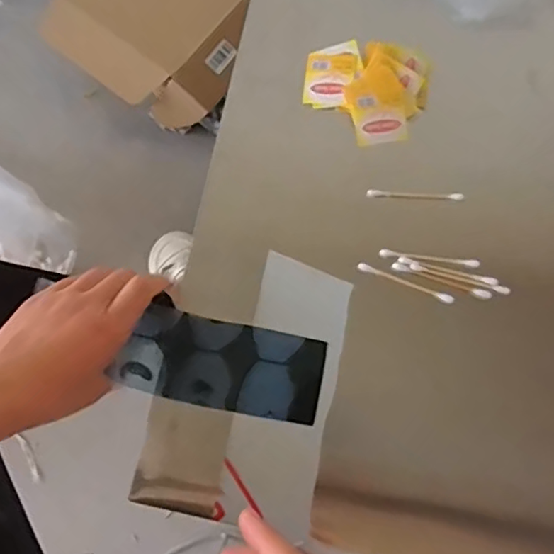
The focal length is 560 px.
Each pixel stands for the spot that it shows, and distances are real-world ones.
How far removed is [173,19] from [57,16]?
0.19 meters

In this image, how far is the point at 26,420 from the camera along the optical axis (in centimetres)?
34.2

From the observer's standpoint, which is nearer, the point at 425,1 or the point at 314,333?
the point at 314,333

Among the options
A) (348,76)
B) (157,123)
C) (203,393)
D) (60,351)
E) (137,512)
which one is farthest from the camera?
(157,123)

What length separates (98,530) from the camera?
804 mm

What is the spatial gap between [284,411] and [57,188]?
686 mm

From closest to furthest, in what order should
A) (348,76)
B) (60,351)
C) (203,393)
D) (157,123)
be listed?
1. (60,351)
2. (203,393)
3. (348,76)
4. (157,123)

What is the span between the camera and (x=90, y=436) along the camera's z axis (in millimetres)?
854

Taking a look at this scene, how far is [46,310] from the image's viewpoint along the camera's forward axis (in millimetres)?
367

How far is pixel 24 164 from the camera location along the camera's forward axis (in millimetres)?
922

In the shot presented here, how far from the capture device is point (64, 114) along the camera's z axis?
0.95m

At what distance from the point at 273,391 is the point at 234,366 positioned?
33 millimetres

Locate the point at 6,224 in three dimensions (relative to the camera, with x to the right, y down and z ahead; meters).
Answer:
(-0.372, -0.071, 0.773)

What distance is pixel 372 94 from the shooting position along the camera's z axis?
1.429 feet

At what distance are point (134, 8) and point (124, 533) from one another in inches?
33.28

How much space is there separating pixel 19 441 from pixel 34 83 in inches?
23.06

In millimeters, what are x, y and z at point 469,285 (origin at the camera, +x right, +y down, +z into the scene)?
(139, 6, 407)

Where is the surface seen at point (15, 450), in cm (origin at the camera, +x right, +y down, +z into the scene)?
(-38.5, 25.6, 82.9)

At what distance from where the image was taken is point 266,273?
1.359 feet

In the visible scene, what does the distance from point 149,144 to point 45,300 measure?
599 millimetres

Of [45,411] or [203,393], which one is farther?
[203,393]

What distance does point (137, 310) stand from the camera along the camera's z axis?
37.9cm

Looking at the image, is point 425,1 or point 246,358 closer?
point 246,358
